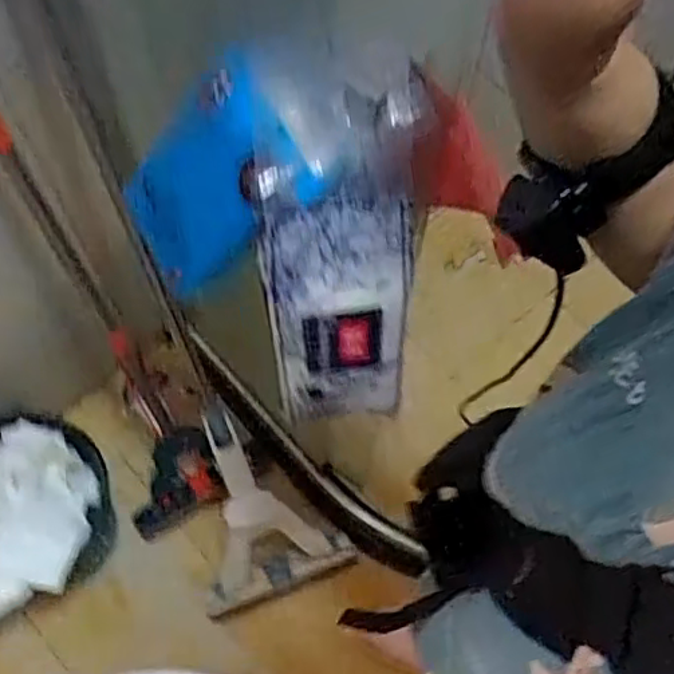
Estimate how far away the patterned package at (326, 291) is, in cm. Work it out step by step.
Edges: (342, 187), (342, 414)
True size ≈ 17.0 cm
Size in the image = 414 - 187 = 227 px
Focal length ≈ 760 px
Distance = focal length · true size / size in the image = 760 · 17.0 / 227 = 56.9 cm
